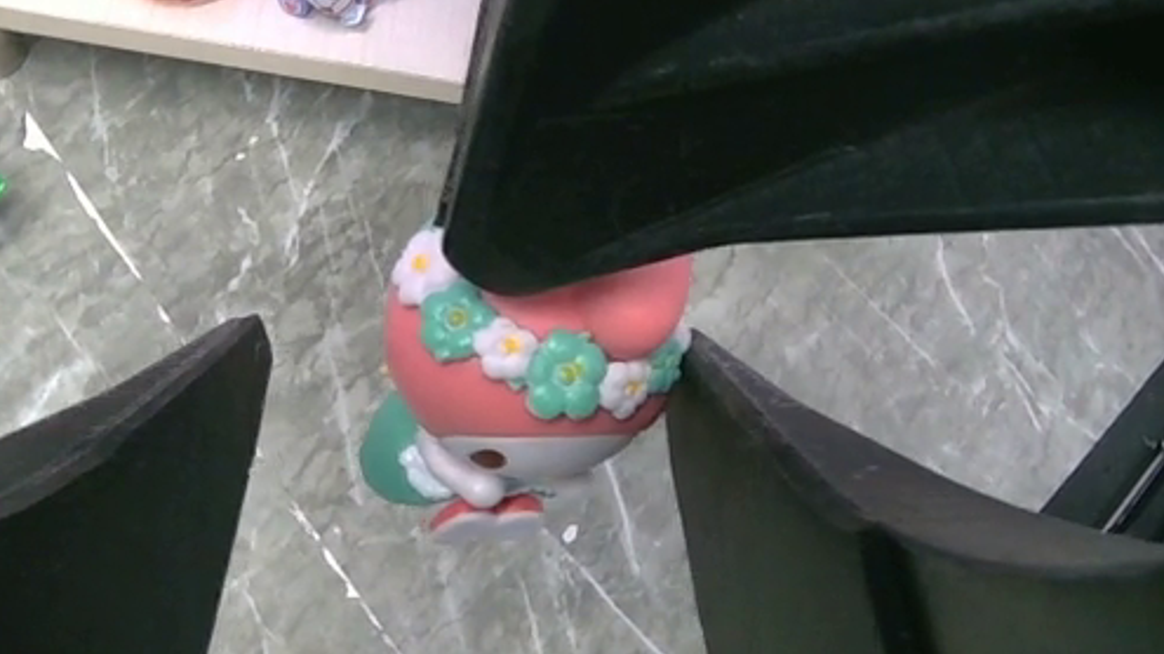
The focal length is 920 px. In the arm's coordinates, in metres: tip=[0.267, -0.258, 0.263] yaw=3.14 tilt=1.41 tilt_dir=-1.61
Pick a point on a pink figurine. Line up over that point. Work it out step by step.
Pink figurine: pixel (518, 394)
Where the gripper would land: (350, 587)
Gap right in the picture ≈ 0.003 m
Gap up in the picture ≈ -0.018 m (as if seen from straight overhead; perspective puts the point's pixel above the landing spot)
Picture right, in the arm's axes = (cos(yaw), sin(yaw)) = (cos(3.14), sin(3.14)) = (-1.000, 0.002)
Picture up, in the arm's axes = (-sin(yaw), cos(yaw)) = (-0.002, -1.000)
Move = gap right × picture right + gap up × picture up = 0.003 × (-1.000, 0.002) + (-0.018) × (-0.002, -1.000) = (-0.003, 0.018) m
New position = tip + move = (0.267, -0.258) + (-0.003, 0.018) = (0.264, -0.240) m
Length of the move = √((-0.003)² + 0.018²) = 0.018 m
Lined up already (within 0.02 m)? 0.018 < 0.02, so yes
